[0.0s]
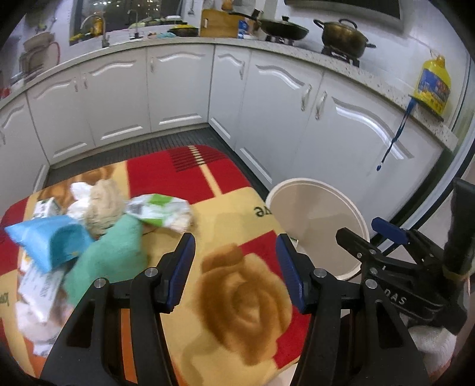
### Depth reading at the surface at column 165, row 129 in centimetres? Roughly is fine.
about 125 centimeters

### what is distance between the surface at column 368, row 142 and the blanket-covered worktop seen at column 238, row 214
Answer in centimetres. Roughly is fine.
about 45 centimeters

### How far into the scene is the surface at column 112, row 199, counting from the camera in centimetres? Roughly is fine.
about 17 centimeters

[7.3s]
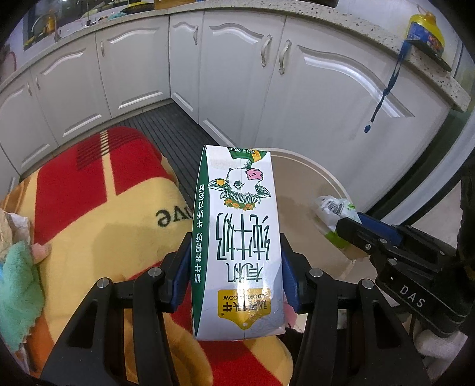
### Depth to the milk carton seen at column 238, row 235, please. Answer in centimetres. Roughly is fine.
about 9 centimeters

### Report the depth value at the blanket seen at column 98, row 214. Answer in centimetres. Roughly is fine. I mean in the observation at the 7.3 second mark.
about 14 centimeters

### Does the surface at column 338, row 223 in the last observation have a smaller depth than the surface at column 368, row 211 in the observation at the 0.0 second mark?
yes

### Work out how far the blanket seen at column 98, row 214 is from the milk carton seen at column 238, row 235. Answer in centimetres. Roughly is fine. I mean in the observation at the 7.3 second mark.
about 15 centimeters

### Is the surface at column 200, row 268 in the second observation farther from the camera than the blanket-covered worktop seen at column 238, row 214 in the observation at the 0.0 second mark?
no

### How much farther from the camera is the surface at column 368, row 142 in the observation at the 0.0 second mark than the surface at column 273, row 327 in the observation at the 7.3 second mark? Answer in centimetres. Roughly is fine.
33 centimeters

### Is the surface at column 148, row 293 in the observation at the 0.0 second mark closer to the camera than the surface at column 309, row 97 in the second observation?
yes

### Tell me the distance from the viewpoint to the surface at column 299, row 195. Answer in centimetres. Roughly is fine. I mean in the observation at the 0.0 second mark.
about 46 centimeters

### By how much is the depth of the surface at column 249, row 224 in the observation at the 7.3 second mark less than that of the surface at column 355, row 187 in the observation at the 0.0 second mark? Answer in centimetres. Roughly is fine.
40 centimeters

